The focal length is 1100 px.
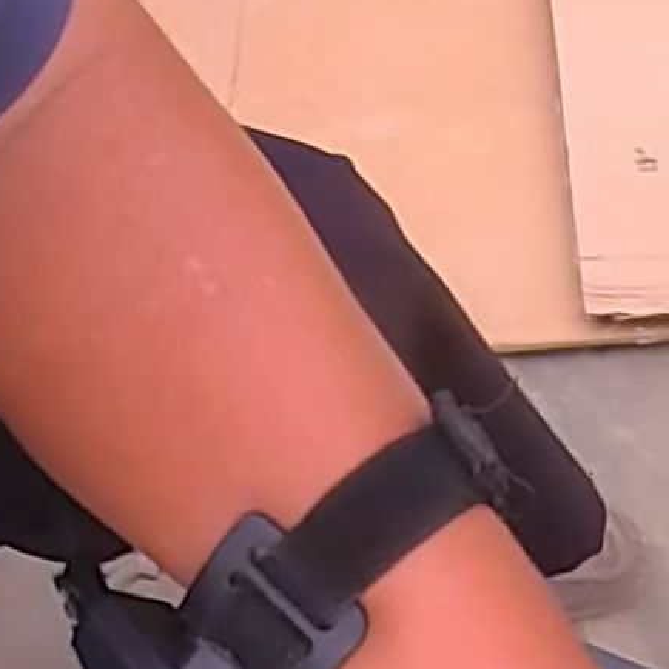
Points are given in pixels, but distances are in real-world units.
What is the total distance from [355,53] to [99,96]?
82.7 centimetres

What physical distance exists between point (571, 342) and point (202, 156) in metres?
0.59

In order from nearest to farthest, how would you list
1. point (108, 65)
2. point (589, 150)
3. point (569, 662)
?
point (569, 662), point (108, 65), point (589, 150)

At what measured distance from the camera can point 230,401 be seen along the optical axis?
24.9 centimetres

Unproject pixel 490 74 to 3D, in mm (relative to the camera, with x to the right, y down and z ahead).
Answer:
(141, -234, 961)

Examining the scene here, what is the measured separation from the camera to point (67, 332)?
9.91 inches

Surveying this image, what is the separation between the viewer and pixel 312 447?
24.4 cm

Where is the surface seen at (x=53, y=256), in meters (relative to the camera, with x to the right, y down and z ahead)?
(-0.063, -0.018, 0.252)

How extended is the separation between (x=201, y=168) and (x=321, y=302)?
0.140 feet

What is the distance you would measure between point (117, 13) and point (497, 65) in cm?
73.4

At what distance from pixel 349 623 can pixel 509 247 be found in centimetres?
65.3

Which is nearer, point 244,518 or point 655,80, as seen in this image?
point 244,518

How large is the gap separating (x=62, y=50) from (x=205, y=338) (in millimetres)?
76

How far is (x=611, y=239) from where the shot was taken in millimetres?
828

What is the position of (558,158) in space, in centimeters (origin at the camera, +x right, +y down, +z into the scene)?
(18.8, -14.8, 90.1)

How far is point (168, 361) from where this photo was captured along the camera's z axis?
0.25 metres

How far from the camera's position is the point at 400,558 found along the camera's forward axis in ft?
0.77

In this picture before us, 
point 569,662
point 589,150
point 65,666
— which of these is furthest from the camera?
point 589,150

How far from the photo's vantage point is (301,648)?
0.782ft

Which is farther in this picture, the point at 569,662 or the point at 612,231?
the point at 612,231

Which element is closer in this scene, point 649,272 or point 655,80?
point 649,272

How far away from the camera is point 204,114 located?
0.893ft

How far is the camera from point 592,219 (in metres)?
0.84
